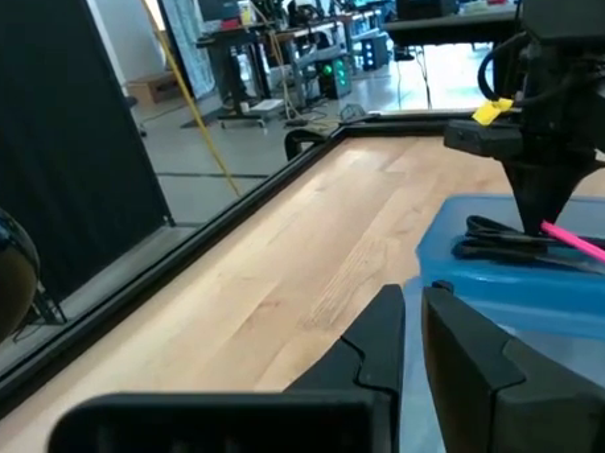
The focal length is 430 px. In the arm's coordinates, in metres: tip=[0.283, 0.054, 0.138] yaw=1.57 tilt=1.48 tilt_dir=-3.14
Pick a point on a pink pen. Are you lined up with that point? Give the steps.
Pink pen: at (558, 233)
Spot straight below the gripper: below the picture
Error right in the picture: about 0.136 m
Error up in the picture: about 0.225 m
Picture right, in the arm's axes = (cos(yaw), sin(yaw)) = (cos(1.57), sin(1.57)) = (0.001, 1.000)
Picture up, in the arm's axes = (-sin(yaw), cos(yaw)) = (-1.000, 0.001)
Move = error right * picture right + error up * picture up = 0.136 * (0.001, 1.000) + 0.225 * (-1.000, 0.001) = (-0.225, 0.136) m
Goal = tip + move = (0.283, 0.054) + (-0.225, 0.136) = (0.058, 0.190) m
Distance to move = sqrt((-0.225)^2 + 0.136^2) = 0.263 m
Lined up (within 0.02 m)? 0.263 >= 0.02, so no
